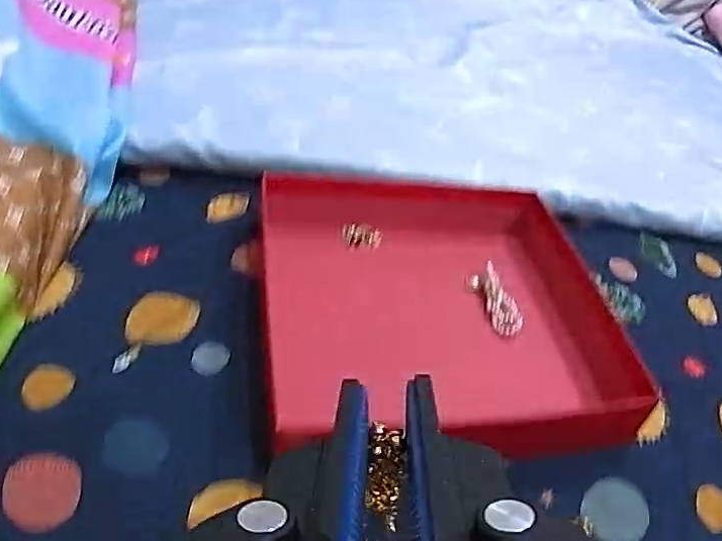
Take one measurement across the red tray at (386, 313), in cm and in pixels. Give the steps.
Physical size ≈ 24.9 cm
Edges: (265, 313), (613, 319)
Size in pixels = sqrt((613 - 265)^2 + (319 - 313)^2) = 348 px
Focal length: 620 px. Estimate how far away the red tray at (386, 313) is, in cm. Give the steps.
Depth = focal length * physical size / size in pixels = 620 * 24.9 / 348 = 44.4 cm
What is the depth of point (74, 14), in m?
0.559
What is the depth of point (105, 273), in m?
0.431
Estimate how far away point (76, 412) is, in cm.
33.1
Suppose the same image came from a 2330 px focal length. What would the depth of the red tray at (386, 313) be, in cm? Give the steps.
Depth = focal length * physical size / size in pixels = 2330 * 24.9 / 348 = 166.7 cm
